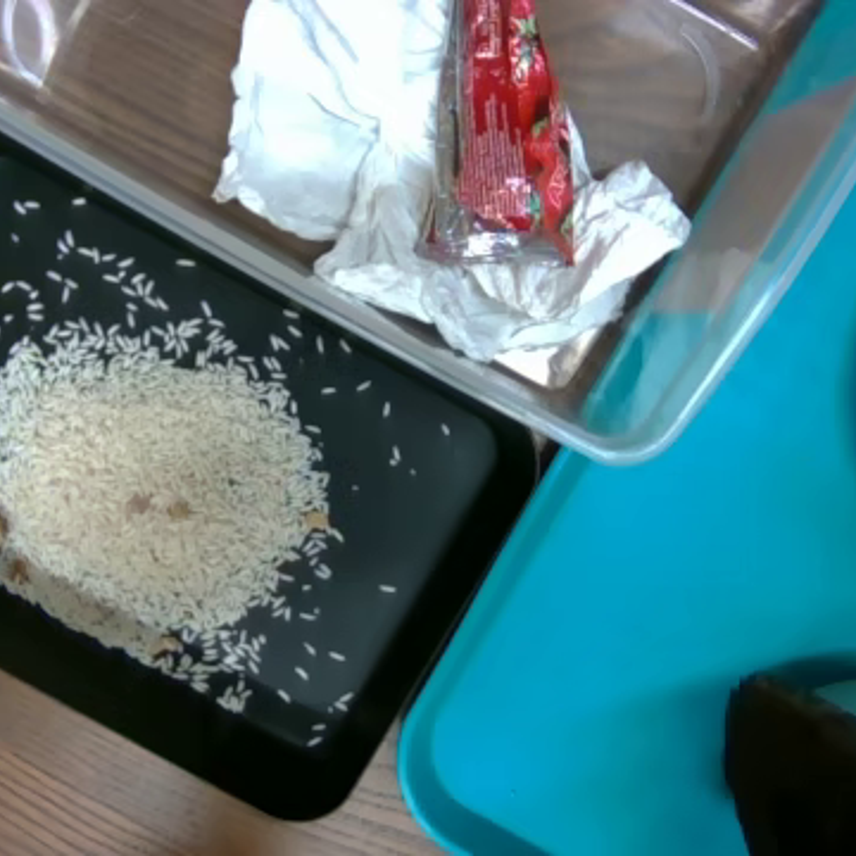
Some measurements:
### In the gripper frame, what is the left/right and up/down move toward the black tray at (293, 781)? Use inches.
Aligning the claw with the black tray at (293, 781) in the gripper's own frame takes 1.2 inches to the left and 8.1 inches down.

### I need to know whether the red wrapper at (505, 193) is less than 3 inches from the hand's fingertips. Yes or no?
no

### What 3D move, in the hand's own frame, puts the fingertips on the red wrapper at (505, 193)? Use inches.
Measured from the fingertips in the end effector's frame, the red wrapper at (505, 193) lies 1.9 inches to the right, 1.2 inches up and 7.7 inches forward.

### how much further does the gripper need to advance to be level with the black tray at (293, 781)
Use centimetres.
Depth-wise, along the approach, the black tray at (293, 781) lies in front of the fingers by 15.8 centimetres.

